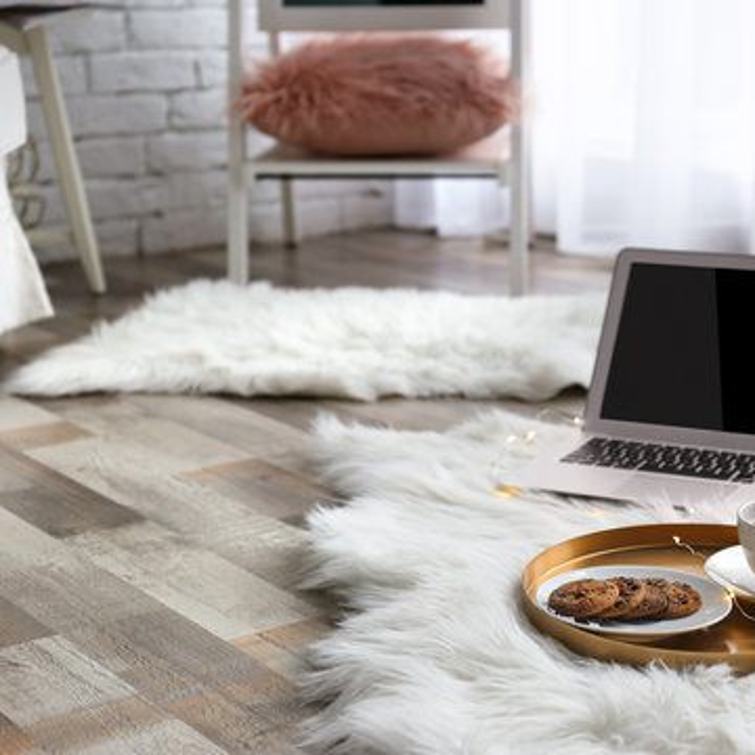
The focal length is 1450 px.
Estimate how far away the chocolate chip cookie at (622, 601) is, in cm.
116.8
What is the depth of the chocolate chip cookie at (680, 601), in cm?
117.4
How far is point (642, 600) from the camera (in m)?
1.164
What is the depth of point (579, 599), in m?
1.186
